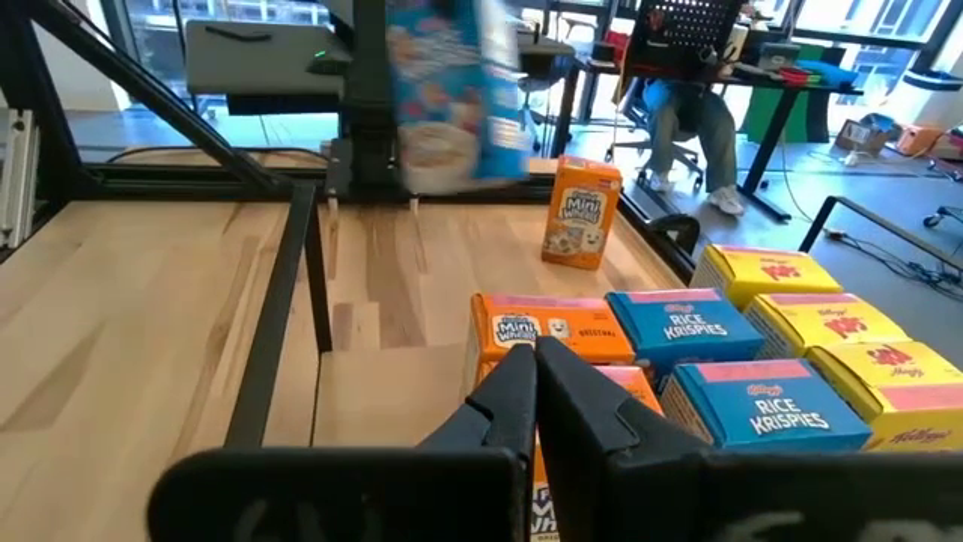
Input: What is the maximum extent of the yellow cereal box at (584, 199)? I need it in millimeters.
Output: 125
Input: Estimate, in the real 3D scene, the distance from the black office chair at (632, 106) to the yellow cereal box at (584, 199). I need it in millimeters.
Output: 3263
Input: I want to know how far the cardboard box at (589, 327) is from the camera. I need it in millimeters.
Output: 234
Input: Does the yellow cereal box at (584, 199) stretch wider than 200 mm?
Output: no
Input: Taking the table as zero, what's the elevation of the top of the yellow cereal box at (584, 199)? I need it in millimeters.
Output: 124
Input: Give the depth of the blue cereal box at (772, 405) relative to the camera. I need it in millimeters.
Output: 204
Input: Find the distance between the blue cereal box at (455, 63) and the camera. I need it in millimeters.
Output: 316
